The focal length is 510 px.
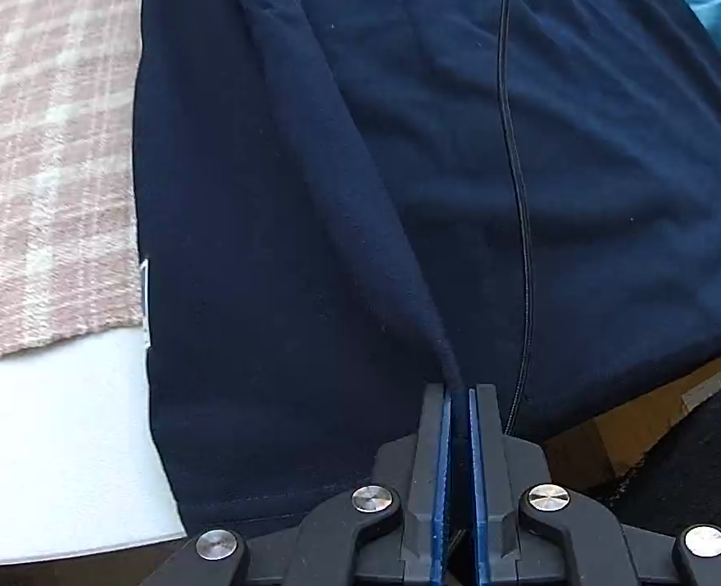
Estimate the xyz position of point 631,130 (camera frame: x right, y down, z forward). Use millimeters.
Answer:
(147, -90, 239)

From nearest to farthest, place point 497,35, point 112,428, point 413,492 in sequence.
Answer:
point 413,492 → point 112,428 → point 497,35

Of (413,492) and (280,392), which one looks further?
(280,392)

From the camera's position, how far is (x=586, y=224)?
0.212 m

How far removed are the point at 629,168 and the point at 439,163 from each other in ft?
0.343

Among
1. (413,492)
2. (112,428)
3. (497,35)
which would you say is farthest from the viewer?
(497,35)

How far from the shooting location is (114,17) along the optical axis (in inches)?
9.07

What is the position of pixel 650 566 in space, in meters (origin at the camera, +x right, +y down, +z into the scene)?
(0.041, 0.043, 0.058)

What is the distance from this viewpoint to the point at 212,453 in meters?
0.157

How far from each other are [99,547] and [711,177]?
1.161 ft

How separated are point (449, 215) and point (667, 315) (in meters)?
0.112

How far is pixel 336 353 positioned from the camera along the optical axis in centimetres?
17.5

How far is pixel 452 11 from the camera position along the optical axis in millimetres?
252

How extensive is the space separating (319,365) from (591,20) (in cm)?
28.2

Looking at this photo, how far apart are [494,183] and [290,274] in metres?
0.098

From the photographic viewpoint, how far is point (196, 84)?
20.9 centimetres

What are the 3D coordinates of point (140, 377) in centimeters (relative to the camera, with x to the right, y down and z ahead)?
(-8.3, 3.1, 17.3)

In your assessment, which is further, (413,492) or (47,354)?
(47,354)

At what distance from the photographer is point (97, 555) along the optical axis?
0.150 m

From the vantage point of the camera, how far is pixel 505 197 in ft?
0.690

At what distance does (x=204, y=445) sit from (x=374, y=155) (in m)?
0.135

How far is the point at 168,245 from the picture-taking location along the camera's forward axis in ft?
0.601

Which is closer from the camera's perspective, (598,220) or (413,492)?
(413,492)
